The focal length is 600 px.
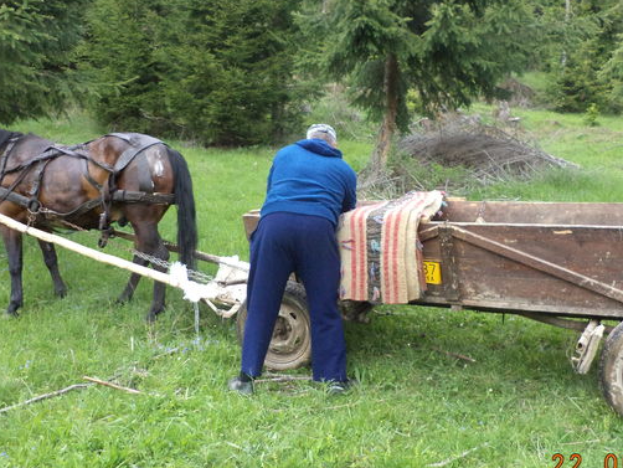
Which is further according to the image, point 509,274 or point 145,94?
point 145,94

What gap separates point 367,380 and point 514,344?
1536 mm

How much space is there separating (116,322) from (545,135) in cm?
2005

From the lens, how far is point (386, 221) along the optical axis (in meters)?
4.04

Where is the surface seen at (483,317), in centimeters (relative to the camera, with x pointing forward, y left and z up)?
(592, -168, -81)

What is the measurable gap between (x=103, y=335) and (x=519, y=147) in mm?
10056

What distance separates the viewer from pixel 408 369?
4.62 m

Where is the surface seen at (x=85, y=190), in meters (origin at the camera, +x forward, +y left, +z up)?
(5.96, 2.28, 0.44)

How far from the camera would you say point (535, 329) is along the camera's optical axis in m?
5.56

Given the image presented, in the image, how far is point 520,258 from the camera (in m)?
3.75

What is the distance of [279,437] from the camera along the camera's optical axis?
12.0ft

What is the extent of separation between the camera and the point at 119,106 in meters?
18.4

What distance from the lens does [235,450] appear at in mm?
3553

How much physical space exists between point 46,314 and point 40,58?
11.5 feet

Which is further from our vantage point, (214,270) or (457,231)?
(214,270)

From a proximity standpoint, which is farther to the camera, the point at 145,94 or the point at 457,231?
the point at 145,94

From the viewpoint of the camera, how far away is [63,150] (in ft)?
19.9

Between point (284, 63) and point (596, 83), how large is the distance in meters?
18.3

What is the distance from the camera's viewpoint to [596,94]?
90.3 feet

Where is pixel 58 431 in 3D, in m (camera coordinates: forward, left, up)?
(3.67, 1.53, -1.19)

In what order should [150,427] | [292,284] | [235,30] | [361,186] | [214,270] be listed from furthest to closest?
1. [235,30]
2. [361,186]
3. [214,270]
4. [292,284]
5. [150,427]

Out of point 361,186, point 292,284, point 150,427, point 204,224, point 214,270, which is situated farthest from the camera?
point 361,186

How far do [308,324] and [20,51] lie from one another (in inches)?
191
